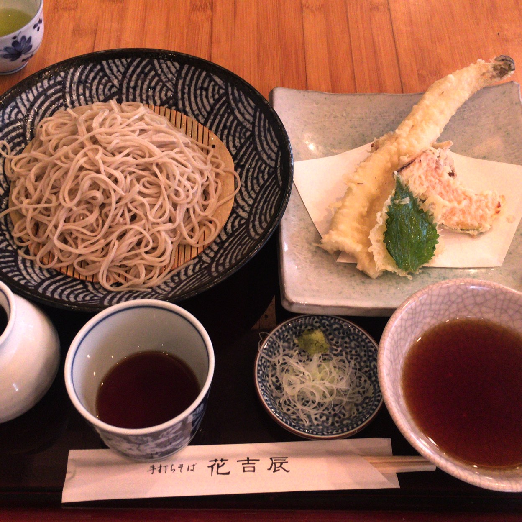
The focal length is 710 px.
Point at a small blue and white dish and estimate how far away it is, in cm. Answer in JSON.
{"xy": [338, 348], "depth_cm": 43.8}
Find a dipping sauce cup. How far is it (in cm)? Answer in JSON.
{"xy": [132, 341], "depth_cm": 40.3}
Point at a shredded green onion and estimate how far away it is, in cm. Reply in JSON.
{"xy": [316, 385], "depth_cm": 41.9}
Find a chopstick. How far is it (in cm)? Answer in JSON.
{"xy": [400, 463], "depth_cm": 39.0}
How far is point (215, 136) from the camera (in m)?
0.52
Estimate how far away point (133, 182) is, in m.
0.48
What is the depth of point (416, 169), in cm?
48.9
